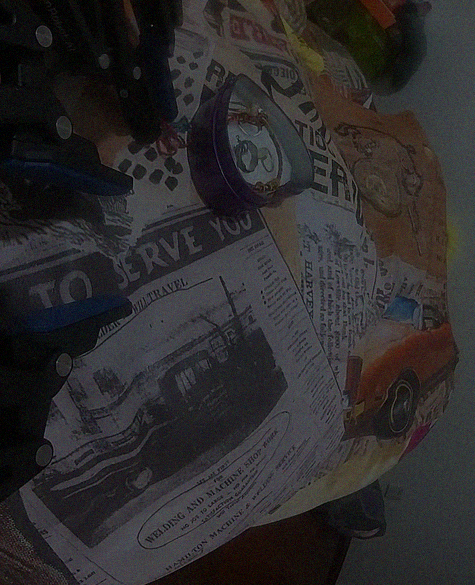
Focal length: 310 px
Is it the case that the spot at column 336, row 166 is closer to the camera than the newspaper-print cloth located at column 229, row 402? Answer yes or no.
No.

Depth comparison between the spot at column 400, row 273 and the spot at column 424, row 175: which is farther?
The spot at column 424, row 175.

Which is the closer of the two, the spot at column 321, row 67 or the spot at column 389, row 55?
The spot at column 321, row 67.

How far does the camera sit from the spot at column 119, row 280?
0.133m.

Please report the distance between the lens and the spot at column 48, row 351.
0.071m.

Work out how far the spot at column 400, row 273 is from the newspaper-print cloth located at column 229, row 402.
0.431m.

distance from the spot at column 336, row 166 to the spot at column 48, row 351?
0.310m.

